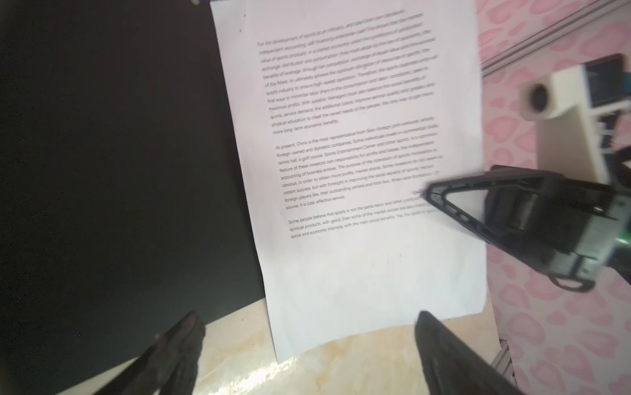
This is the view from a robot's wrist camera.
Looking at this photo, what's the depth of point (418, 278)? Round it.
22 cm
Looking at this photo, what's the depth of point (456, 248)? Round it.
22 cm
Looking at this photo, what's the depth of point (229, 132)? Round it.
20 cm
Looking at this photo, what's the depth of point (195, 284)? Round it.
17 cm
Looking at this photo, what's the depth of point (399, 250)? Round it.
22 cm
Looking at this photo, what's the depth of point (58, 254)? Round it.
13 cm
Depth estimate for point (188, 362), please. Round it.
8 cm
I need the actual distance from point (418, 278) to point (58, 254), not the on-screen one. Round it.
27 cm
